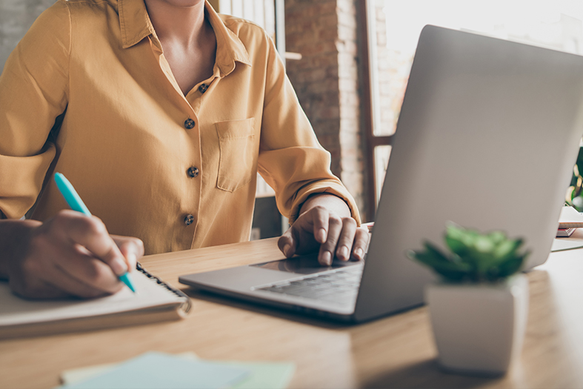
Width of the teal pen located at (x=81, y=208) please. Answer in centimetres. 0.9
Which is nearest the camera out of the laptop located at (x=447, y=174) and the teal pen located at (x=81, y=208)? laptop
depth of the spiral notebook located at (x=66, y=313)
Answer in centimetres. 55.4
